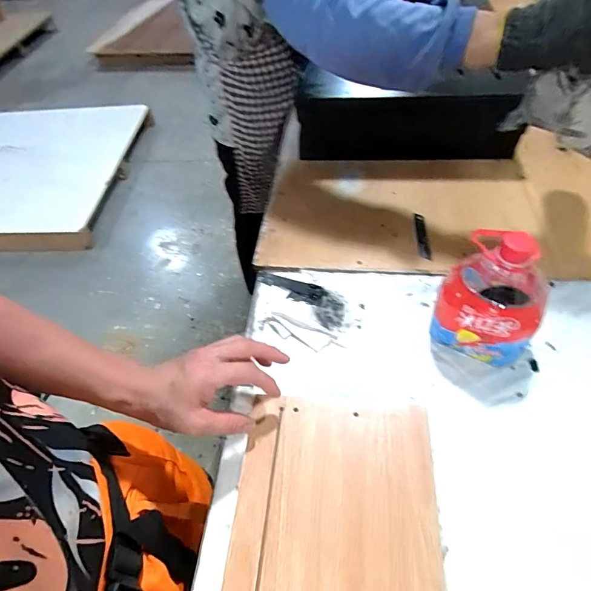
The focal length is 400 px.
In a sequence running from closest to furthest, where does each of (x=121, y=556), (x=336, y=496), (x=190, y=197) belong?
(x=121, y=556) < (x=336, y=496) < (x=190, y=197)

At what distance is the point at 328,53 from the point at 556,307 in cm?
44.5

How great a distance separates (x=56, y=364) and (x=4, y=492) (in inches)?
5.15

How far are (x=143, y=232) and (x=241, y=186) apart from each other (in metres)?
1.035

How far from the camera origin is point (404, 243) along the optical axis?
59.0 centimetres

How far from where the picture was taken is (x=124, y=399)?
356 millimetres

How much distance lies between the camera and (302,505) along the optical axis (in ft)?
1.213

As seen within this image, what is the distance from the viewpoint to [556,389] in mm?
449

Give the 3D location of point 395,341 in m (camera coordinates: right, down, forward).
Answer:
(0.124, 0.057, 0.496)

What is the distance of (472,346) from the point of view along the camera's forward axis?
0.459m

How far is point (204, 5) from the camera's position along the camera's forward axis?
0.696 m

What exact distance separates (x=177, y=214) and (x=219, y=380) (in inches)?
66.46

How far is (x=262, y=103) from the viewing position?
831mm

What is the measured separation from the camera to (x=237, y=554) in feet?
1.147

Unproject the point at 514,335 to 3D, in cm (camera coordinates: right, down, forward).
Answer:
(22.8, 4.1, 41.5)

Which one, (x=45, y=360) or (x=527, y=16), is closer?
(x=45, y=360)

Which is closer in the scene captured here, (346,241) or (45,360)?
(45,360)

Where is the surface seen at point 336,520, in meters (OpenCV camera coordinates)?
(0.038, 0.204, 0.360)

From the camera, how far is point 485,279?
479 millimetres

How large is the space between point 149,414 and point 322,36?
501 mm

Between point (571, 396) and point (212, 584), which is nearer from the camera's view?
point (212, 584)

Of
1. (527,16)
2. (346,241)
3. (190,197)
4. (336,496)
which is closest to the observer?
(336,496)

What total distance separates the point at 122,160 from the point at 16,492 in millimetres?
2174
